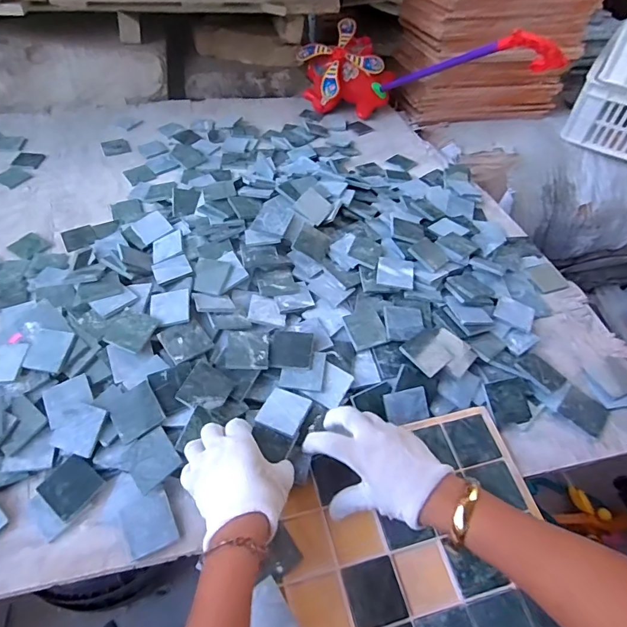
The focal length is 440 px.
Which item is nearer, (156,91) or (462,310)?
(462,310)

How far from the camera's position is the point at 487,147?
104.5 cm

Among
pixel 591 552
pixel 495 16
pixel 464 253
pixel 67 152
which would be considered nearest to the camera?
pixel 591 552

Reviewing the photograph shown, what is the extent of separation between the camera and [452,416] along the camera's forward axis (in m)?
0.528

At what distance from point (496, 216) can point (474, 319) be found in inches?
12.41

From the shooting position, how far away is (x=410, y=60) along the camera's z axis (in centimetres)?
112.8

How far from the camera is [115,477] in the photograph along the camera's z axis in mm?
475

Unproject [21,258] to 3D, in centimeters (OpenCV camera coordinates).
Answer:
(-46.8, -8.8, 66.7)

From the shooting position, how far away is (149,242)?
0.663 m

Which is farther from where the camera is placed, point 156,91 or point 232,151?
point 156,91

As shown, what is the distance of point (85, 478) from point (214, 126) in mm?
781

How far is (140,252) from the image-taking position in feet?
2.120

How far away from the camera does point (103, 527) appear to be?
447 millimetres

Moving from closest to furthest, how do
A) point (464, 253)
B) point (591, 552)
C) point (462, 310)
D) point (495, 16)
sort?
point (591, 552)
point (462, 310)
point (464, 253)
point (495, 16)

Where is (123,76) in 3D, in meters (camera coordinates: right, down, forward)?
(-0.454, -0.567, 0.985)

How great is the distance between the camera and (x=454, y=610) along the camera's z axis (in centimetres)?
43.1

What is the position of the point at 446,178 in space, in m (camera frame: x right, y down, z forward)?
(0.255, -0.265, 0.865)

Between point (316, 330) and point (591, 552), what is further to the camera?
point (316, 330)

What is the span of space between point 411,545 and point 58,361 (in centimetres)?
43.7

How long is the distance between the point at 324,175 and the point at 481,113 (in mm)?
638

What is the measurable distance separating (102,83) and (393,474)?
1.072m

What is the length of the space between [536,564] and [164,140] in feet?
3.061

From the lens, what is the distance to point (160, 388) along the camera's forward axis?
1.609 feet
